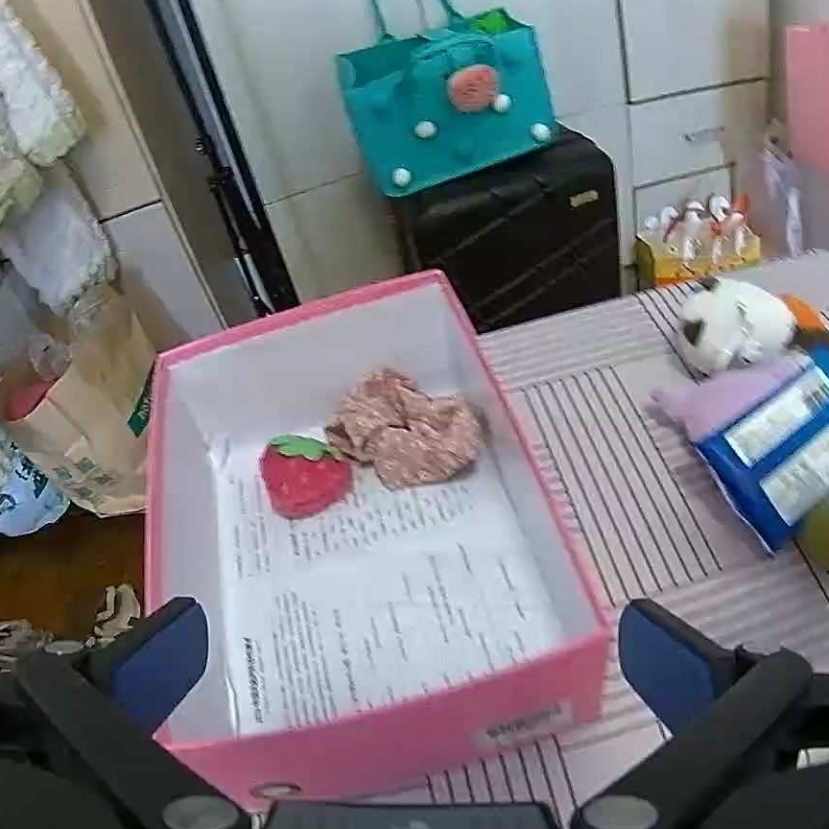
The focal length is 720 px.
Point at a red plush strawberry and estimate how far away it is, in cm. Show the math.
Position in the image: (303, 470)
Edge pixels: (265, 486), (342, 457)
Apparent size = sqrt((342 - 265)**2 + (486 - 457)**2) = 82 px
Real size ~ 5.5 cm
Depth = focal length * real size / apparent size = 720 * 5.5 / 82 = 48.3 cm
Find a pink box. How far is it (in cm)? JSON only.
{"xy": [249, 384], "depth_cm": 50.6}
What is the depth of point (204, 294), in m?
1.403
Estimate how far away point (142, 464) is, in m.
1.187
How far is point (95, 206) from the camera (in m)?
1.206
